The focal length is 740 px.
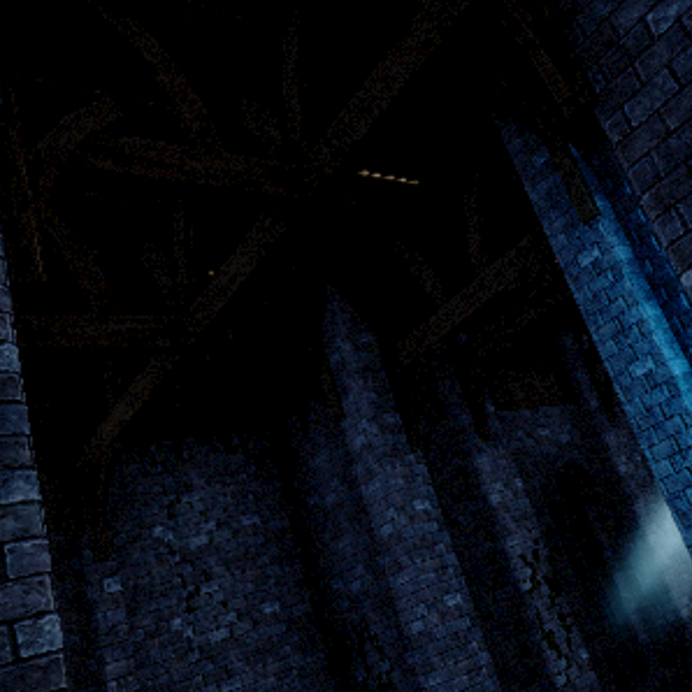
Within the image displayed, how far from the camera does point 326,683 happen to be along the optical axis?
1313 centimetres

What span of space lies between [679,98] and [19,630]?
467 centimetres

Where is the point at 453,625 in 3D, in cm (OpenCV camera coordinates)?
(166, 413, 1097)

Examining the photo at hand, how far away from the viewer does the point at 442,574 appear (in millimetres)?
11295

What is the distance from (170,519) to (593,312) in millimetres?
8166

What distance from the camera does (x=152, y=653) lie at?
1208 centimetres

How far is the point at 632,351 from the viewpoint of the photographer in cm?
800

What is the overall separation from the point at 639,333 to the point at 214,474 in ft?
28.1

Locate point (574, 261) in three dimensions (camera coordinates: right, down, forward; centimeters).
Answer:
(280, -103, 865)

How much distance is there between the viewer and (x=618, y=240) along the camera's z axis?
8.24 meters

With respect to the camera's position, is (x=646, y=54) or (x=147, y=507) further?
(x=147, y=507)

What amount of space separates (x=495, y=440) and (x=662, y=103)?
9.61 metres

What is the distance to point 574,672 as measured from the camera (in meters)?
11.7

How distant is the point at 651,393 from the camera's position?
7816mm

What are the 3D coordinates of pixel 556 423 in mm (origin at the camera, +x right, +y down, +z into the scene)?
(4384, 1595, 14822)

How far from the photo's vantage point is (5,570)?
4297 millimetres

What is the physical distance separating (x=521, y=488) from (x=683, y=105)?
32.2 ft

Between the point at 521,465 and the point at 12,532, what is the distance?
10698 mm

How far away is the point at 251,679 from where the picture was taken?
496 inches
